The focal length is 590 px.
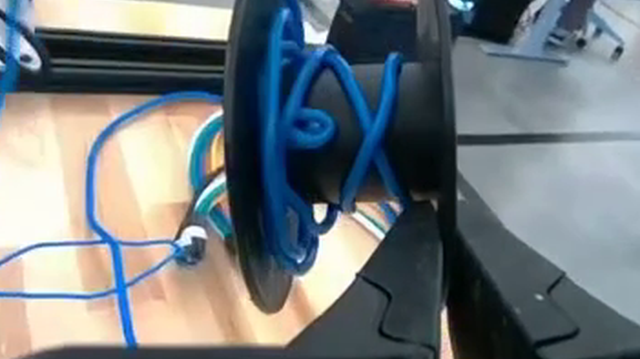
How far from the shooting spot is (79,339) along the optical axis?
33.9cm

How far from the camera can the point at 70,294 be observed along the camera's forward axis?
1.178 ft

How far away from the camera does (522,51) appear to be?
124.71 inches

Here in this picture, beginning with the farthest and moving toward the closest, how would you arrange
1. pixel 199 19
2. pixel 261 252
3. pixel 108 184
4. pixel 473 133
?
pixel 473 133
pixel 199 19
pixel 108 184
pixel 261 252

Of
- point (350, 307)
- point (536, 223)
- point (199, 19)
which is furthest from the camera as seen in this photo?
point (536, 223)

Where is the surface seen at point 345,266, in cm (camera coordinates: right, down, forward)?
(2.0, 6.2, 43.1)

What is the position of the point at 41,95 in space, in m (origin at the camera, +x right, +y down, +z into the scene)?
(-0.222, -0.068, 0.488)

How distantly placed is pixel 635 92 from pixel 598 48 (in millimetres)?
584

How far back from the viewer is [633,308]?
1743 mm

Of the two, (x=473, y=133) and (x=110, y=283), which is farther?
(x=473, y=133)

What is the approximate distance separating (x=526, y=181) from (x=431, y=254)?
2.200 meters

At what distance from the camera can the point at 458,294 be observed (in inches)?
3.32

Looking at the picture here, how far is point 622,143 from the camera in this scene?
2.640 m

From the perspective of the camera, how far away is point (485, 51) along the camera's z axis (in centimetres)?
305.8

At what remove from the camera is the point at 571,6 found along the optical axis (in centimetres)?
312.3

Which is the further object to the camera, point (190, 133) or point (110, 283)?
point (190, 133)

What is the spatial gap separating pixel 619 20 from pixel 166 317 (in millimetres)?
4889

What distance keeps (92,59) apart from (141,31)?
0.077 m

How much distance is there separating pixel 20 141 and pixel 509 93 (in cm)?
257.0

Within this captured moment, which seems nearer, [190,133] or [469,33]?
[190,133]

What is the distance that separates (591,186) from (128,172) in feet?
7.133

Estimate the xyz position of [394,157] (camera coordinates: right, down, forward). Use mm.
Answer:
(14, -4, 111)

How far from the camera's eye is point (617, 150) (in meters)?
2.569
